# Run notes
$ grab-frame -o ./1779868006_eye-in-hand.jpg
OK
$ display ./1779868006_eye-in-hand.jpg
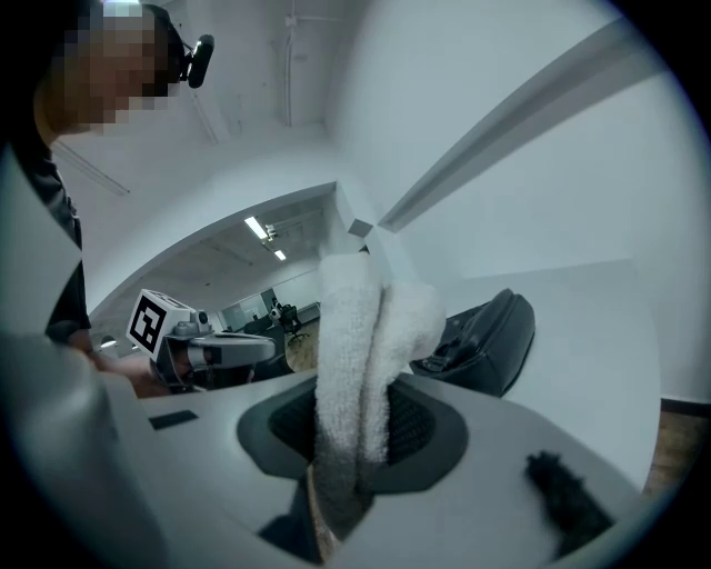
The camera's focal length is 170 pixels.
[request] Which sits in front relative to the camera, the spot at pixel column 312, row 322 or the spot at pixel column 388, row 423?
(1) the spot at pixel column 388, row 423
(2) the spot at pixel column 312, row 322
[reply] 1
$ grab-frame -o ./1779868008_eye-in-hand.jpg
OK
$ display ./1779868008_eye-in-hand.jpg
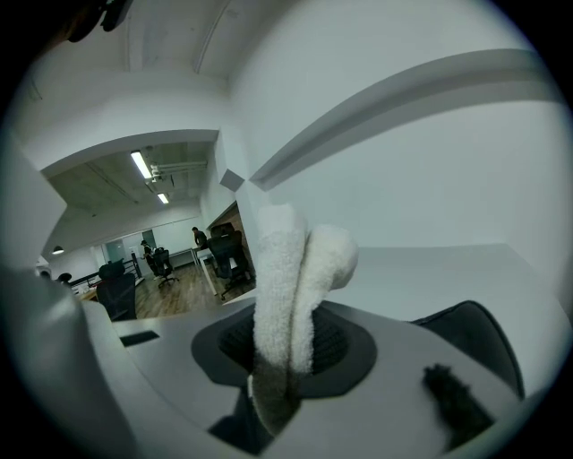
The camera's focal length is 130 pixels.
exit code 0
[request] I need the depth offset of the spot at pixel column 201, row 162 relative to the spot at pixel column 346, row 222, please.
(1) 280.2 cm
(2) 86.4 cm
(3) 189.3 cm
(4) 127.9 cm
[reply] 3
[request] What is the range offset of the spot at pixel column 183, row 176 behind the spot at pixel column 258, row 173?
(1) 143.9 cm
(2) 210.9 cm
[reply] 2
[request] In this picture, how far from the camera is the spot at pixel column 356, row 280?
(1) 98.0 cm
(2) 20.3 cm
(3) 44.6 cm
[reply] 3
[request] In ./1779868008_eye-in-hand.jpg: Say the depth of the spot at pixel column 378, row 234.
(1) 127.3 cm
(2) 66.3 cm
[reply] 2
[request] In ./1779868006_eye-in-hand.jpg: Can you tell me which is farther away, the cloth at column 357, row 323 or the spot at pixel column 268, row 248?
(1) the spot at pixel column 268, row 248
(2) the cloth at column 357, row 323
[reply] 1
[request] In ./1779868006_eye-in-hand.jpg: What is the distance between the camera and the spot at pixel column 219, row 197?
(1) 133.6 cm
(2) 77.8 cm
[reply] 1
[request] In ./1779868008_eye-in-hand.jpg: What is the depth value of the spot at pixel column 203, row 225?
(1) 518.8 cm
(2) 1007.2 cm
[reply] 1
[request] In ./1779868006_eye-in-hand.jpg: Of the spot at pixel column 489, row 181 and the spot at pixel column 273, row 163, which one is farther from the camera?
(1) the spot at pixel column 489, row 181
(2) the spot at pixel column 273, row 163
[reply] 2
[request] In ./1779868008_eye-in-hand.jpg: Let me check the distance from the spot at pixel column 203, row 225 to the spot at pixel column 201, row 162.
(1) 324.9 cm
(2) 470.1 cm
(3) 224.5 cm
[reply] 1
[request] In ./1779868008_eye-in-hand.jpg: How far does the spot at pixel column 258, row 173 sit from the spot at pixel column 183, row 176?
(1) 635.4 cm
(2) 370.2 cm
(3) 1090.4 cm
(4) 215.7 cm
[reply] 2
